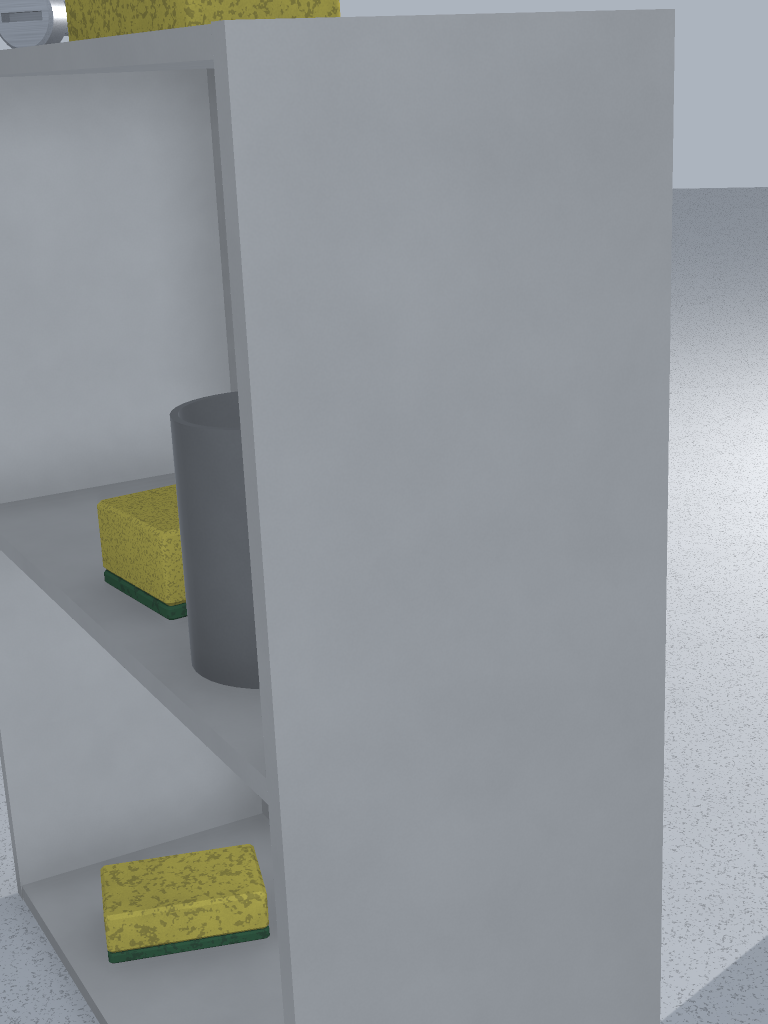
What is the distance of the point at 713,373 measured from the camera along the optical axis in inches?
86.56

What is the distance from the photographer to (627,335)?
48.8 cm

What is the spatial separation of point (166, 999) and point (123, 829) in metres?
0.16

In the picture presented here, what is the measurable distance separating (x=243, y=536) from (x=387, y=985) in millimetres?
165

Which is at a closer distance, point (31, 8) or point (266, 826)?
point (31, 8)

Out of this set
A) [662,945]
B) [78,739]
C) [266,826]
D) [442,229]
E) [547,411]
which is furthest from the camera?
[266,826]

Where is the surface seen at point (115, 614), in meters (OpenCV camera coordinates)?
(-0.115, 0.044, 0.623)

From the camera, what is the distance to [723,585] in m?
1.32

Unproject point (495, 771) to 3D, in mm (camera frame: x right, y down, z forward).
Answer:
(39, 90, 505)

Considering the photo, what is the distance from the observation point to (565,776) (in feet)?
1.71

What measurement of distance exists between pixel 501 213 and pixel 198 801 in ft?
1.80

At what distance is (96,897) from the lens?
0.84 metres

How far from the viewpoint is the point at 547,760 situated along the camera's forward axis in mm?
516

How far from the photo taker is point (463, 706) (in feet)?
1.61

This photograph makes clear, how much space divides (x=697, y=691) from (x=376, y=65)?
0.77 metres

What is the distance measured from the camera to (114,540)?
642 mm

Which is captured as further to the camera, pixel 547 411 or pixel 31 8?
pixel 31 8
